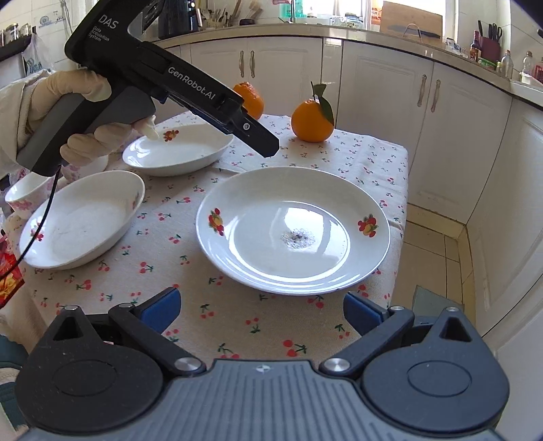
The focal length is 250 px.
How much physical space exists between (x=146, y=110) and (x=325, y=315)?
208mm

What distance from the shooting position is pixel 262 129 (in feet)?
0.56

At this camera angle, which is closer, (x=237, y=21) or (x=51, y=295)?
(x=51, y=295)

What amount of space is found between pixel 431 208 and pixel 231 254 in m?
1.15

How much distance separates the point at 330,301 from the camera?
19.4cm

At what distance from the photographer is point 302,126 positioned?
1.374ft

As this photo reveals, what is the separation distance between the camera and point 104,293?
0.19 metres

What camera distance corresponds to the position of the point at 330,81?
2.989 feet

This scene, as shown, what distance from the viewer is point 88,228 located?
9.93 inches

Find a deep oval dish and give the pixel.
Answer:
(81, 221)

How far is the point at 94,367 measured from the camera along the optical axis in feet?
0.15

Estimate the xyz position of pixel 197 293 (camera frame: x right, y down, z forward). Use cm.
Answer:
(-5.5, 5.0, 20.1)

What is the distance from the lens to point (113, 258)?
223 millimetres

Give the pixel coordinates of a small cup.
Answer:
(24, 197)

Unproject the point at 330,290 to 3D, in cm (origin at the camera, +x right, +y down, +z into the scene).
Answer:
(4.6, 3.9, 16.6)

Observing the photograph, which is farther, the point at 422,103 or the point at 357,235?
the point at 422,103

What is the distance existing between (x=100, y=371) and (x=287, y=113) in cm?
122.9

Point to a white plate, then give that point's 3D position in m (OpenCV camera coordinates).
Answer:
(292, 231), at (0.029, -0.002, 0.251)

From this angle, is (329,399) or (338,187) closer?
(329,399)

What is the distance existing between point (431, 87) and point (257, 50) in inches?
30.85
